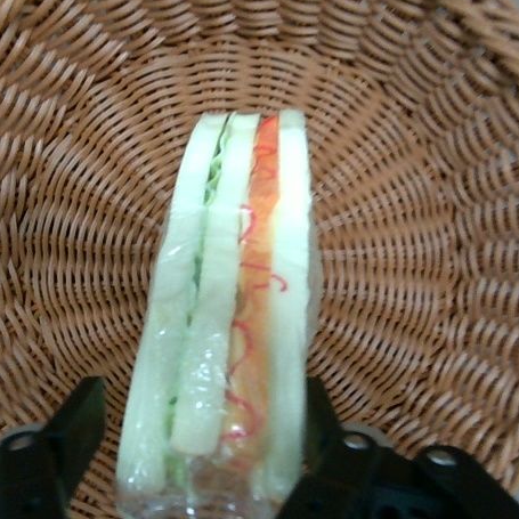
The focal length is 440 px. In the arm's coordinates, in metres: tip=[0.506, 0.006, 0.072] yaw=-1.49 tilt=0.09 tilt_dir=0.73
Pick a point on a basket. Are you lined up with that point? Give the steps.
Basket: at (58, 103)
Where the gripper would land: (205, 392)
Error right in the image ~ -0.075 m
Error up in the image ~ 0.118 m
Image right, in the arm's axes = (cos(yaw), sin(yaw)) = (cos(-1.49), sin(-1.49)) = (0.081, -0.997)
Image up, in the arm's axes = (-sin(yaw), cos(yaw)) = (0.997, 0.081)
Move = error right * image right + error up * image up = -0.075 * (0.081, -0.997) + 0.118 * (0.997, 0.081) = (0.112, 0.084) m
Target = tip + move = (0.506, 0.006) + (0.112, 0.084) = (0.618, 0.090) m
Distance to move = sqrt(0.112**2 + 0.084**2) = 0.140 m
Lined up (within 0.02 m)? 0.140 >= 0.02, so no
